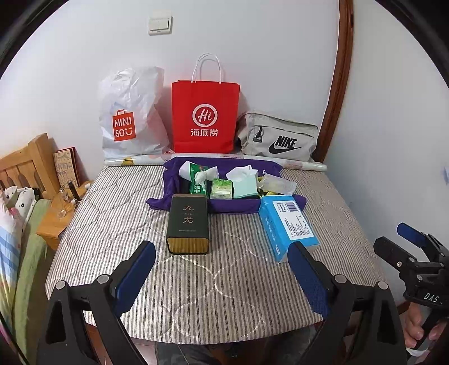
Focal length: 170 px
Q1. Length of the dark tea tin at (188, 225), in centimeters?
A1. It comes to about 13.3 centimeters.

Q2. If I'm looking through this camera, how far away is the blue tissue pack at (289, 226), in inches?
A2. 13.4 inches.

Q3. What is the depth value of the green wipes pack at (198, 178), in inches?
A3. The depth is 17.5 inches.

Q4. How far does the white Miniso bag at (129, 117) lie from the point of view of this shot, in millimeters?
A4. That's 449 millimeters.

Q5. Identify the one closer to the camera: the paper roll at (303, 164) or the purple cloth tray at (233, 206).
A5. The purple cloth tray sits closer.

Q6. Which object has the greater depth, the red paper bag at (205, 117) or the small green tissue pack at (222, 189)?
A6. That would be the red paper bag.

